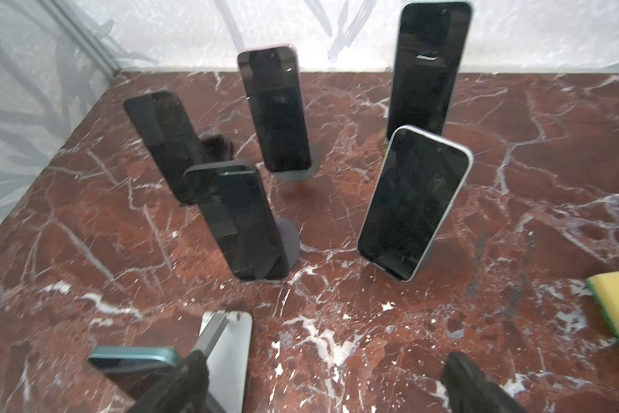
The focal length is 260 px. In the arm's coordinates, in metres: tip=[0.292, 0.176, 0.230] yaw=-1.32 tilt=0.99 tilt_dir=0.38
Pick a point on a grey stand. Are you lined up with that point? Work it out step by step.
Grey stand: pixel (290, 177)
Going straight down, the gripper lands at: (359, 368)
Offset right in the image: about -0.090 m
Offset up in the image: about 0.252 m
Image right, in the arm's axes = (cos(yaw), sin(yaw)) = (cos(-1.32), sin(-1.32)) = (0.248, -0.969)
Image up, in the arm's axes = (-sin(yaw), cos(yaw)) = (0.969, 0.248)
Move = offset right * image right + offset up * image up = -0.090 * (0.248, -0.969) + 0.252 * (0.969, 0.248) = (0.222, 0.150) m
Goal = tip + move = (0.292, 0.176) + (0.222, 0.150) = (0.514, 0.326) m
Distance to move = sqrt(0.222^2 + 0.150^2) = 0.268 m
Lined up (within 0.02 m)? 0.268 >= 0.02, so no
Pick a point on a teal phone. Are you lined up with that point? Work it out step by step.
Teal phone: pixel (133, 365)
Going straight down, the gripper lands at: (359, 368)
Offset right in the image: about -0.153 m
Offset up in the image: about 0.003 m
Image right, in the arm's axes = (cos(yaw), sin(yaw)) = (cos(-1.32), sin(-1.32)) = (0.248, -0.969)
Image up, in the arm's axes = (-sin(yaw), cos(yaw)) = (0.969, 0.248)
Move = offset right * image right + offset up * image up = -0.153 * (0.248, -0.969) + 0.003 * (0.969, 0.248) = (-0.035, 0.149) m
Goal = tip + move = (0.292, 0.176) + (-0.035, 0.149) = (0.257, 0.325) m
Distance to move = sqrt((-0.035)^2 + 0.149^2) = 0.153 m
Lined up (within 0.02 m)? 0.153 >= 0.02, so no
